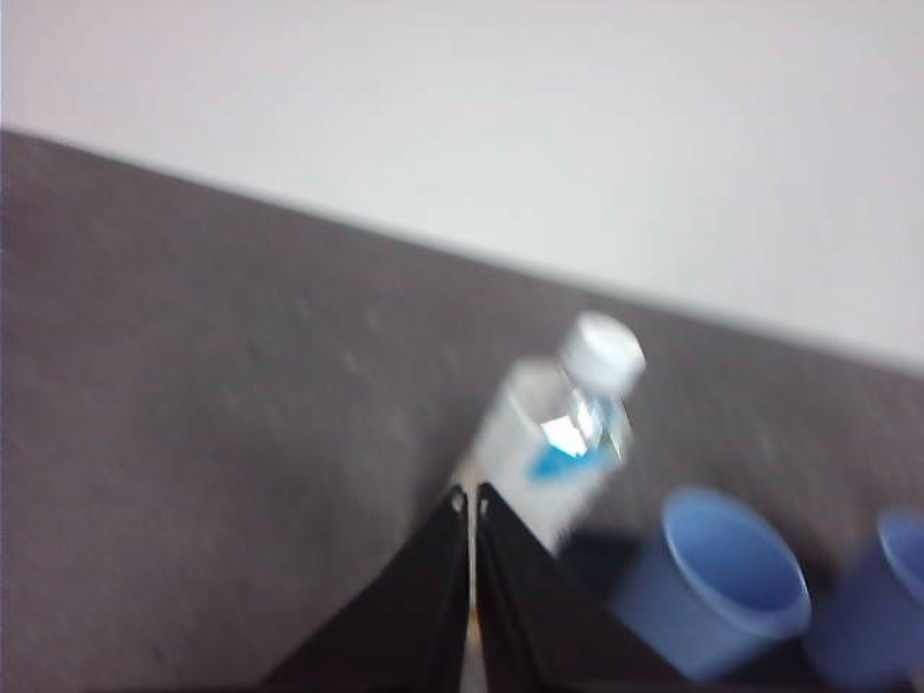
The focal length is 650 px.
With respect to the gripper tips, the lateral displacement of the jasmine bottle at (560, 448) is 1.4 inches right.
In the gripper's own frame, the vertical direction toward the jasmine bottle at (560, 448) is down.
